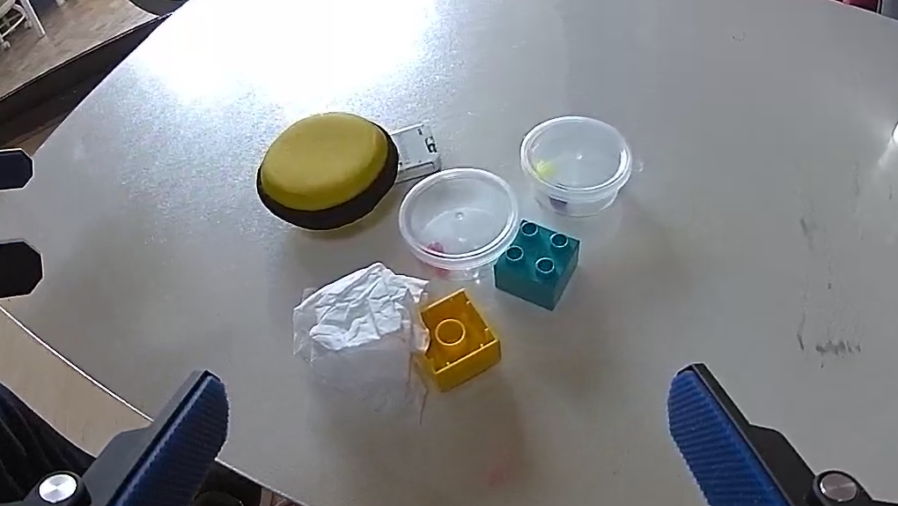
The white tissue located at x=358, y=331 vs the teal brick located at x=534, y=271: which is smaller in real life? The teal brick
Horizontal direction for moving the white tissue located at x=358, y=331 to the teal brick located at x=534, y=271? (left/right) Right
